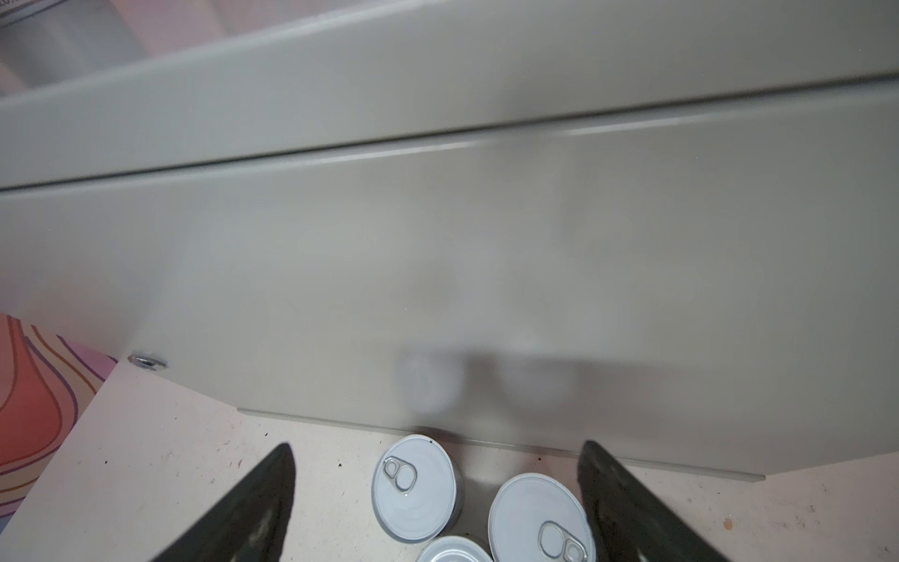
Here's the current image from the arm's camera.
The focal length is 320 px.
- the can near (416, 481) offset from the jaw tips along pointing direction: 0.11 meters
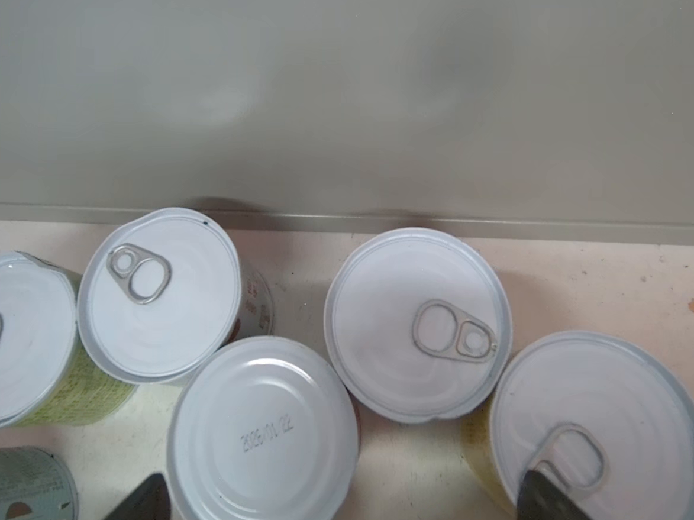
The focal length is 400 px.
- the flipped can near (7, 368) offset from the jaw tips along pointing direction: 0.08 meters
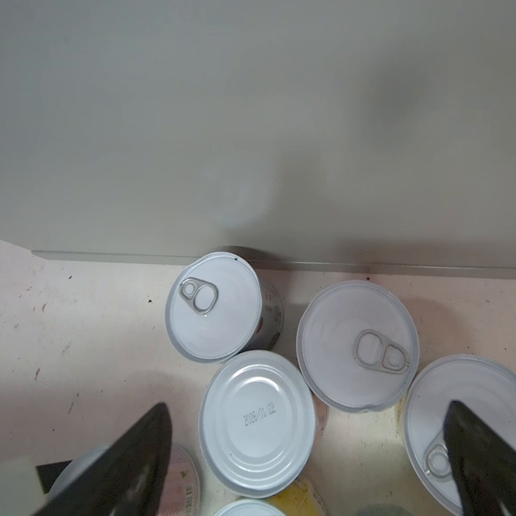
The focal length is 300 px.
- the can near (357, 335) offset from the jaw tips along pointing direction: 0.08 meters
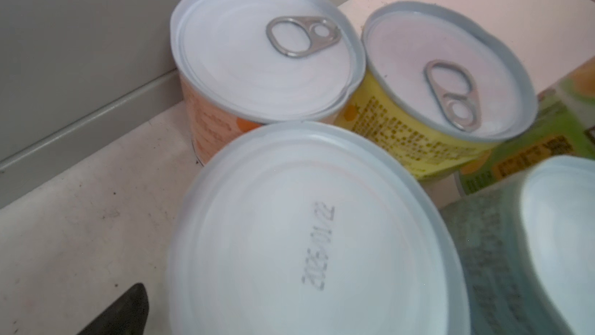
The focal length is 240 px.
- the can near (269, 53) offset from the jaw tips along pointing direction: 0.04 meters
